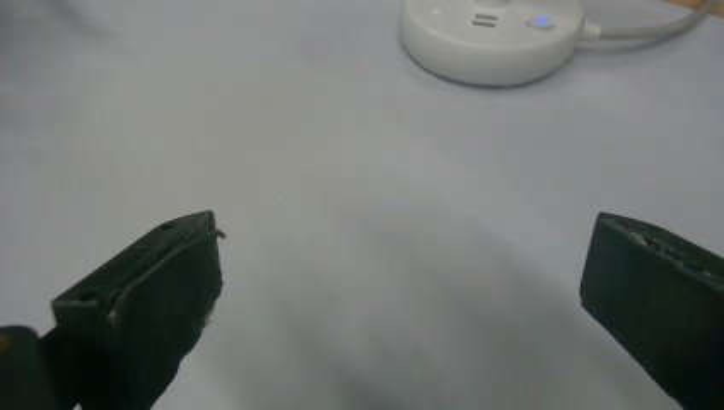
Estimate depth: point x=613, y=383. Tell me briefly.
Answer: From the viewpoint of this photo, point x=613, y=383 is 13.3 cm away.
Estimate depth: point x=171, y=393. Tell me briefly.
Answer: In this image, the depth of point x=171, y=393 is roughly 13.7 cm.
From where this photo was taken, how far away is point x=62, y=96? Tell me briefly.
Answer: Point x=62, y=96 has a depth from the camera of 24.5 cm.
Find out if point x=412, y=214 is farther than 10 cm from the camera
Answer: Yep
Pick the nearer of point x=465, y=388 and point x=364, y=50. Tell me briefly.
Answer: Of point x=465, y=388 and point x=364, y=50, the one in front from the camera's view is point x=465, y=388.
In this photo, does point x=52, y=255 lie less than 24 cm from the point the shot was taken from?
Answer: Yep
